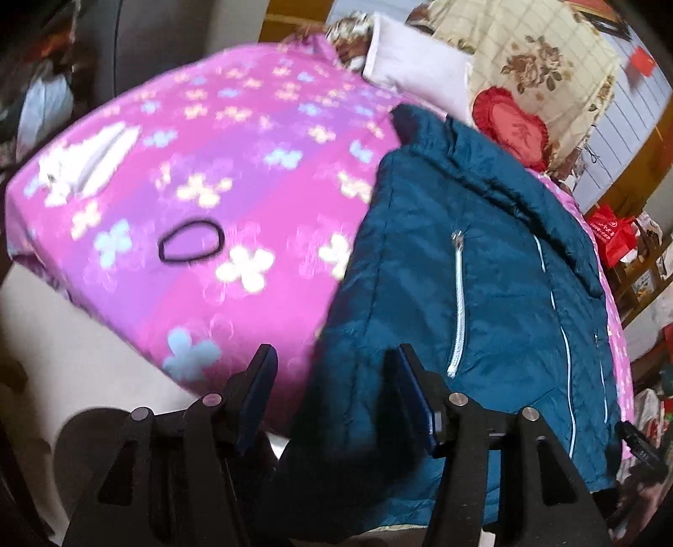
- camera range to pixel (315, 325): 6.2 inches
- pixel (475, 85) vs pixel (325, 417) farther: Pixel (475, 85)
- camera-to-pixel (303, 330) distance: 6.0 inches
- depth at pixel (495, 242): 9.5 inches
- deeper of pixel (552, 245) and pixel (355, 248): Pixel (552, 245)
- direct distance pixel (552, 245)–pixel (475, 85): 34.4 inches
